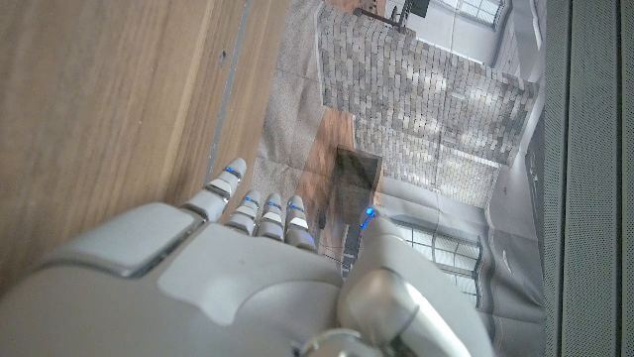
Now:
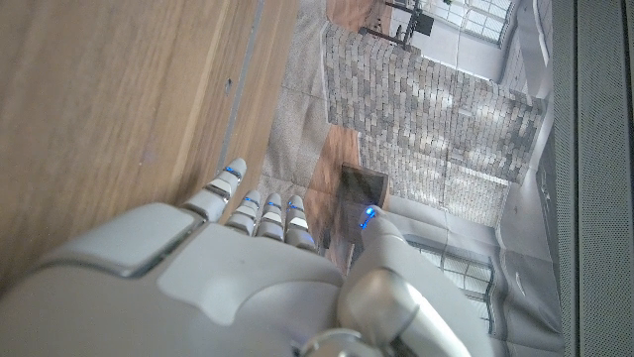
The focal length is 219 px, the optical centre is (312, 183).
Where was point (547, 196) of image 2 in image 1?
[535, 178]
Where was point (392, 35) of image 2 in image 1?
[387, 16]
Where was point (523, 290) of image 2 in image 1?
[509, 266]
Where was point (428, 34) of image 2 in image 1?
[423, 16]
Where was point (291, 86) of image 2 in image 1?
[286, 68]
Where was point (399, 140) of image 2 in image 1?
[393, 123]
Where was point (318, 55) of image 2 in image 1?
[313, 36]
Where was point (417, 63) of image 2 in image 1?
[412, 46]
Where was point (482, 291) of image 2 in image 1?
[471, 268]
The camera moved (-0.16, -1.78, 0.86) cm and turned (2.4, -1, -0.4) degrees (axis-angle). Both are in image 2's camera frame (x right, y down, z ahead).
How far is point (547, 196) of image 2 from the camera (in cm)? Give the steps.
Same point in image 1: (535, 178)
Lens distortion: small
Corrected for the turn = (535, 178) rotated by (-2.4, 1, 0.4) degrees = (543, 189)
Disparity in y = 189 - 196 = -7 px, too small to triangulate
Depth ~ 62.8 cm
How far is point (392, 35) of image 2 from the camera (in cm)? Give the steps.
Same point in image 1: (387, 16)
Lens distortion: small, but non-square pixels can throw off triangulation
Depth ~ 65.7 cm
